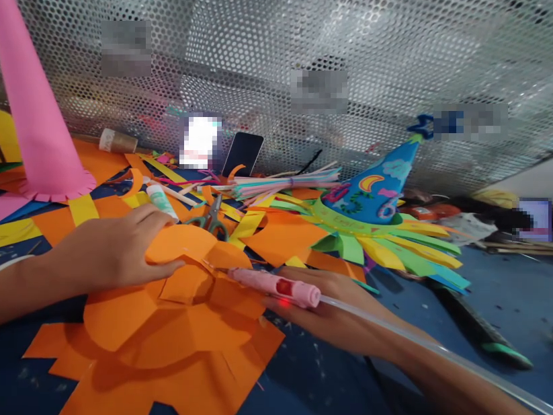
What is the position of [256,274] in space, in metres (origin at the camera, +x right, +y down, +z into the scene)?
(-0.024, 0.099, 0.241)

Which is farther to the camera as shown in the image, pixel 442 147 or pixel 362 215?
pixel 442 147

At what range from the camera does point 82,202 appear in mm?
263

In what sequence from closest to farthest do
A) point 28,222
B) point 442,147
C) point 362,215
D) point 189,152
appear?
point 28,222 < point 362,215 < point 189,152 < point 442,147

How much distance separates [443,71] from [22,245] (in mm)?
1960

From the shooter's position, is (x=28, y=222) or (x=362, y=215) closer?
(x=28, y=222)

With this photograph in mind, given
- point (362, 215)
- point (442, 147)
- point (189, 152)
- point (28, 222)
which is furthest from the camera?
point (442, 147)

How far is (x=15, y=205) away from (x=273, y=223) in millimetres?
421

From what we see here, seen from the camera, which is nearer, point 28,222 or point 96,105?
point 28,222

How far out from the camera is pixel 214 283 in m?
0.266

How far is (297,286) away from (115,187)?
14.54 inches

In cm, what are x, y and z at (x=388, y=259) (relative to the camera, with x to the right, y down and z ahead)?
(15.1, 10.0, 37.8)

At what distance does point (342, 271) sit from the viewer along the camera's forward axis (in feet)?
1.334

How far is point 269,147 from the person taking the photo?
4.120 ft

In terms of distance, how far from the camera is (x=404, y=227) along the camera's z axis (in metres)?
0.511

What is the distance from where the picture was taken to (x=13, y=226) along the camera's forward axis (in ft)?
0.619

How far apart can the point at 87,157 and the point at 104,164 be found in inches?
1.74

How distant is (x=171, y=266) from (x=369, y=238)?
0.356 m

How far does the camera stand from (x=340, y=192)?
1.466ft

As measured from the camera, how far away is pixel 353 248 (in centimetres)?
38.3

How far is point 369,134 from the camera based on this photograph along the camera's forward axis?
1370mm

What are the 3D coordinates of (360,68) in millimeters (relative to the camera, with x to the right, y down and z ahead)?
(388, -923, 1215)

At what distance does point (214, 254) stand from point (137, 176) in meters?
0.242
